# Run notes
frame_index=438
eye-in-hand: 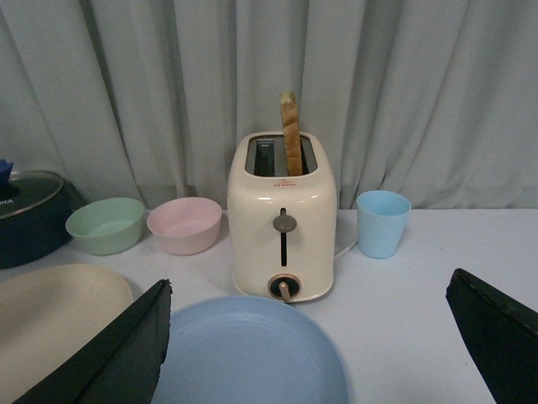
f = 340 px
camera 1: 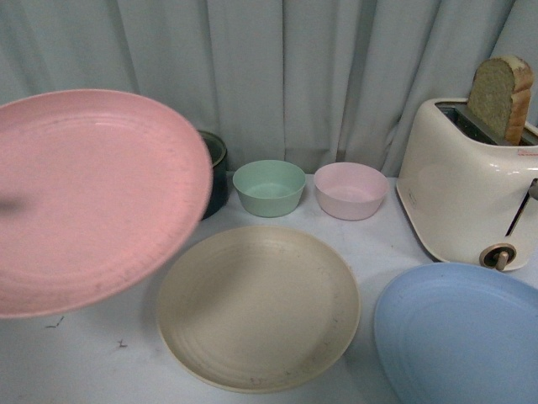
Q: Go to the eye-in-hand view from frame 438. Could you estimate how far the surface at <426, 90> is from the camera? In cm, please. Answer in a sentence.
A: That's 49.1 cm.
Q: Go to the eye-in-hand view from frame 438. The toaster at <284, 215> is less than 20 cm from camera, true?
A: No.
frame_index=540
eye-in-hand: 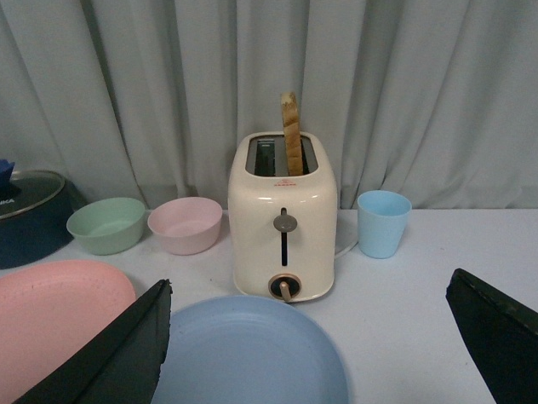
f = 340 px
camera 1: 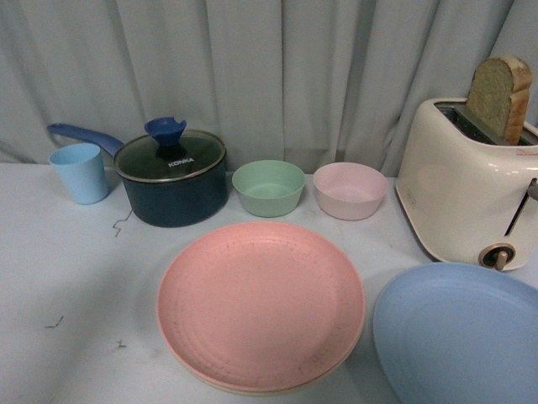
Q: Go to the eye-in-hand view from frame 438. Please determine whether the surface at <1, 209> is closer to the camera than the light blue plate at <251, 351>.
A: No.
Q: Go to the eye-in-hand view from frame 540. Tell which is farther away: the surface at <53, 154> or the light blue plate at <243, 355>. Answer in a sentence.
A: The surface at <53, 154>, it's more distant.
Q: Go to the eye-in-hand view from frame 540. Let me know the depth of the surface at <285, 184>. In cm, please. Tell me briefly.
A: About 37.0 cm from the camera.
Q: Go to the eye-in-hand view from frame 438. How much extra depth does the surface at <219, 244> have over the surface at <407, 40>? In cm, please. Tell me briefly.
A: 9.2 cm more distance.
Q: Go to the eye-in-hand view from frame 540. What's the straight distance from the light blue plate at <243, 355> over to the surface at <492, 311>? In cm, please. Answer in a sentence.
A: I'd say 32.9 cm.
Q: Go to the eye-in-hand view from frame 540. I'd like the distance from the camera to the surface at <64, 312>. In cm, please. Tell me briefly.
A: Approximately 42.7 cm.
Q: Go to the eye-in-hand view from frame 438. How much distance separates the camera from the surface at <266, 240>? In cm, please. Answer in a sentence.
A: I'd say 37.2 cm.
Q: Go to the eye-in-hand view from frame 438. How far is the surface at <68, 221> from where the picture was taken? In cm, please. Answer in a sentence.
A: The depth is 52.8 cm.
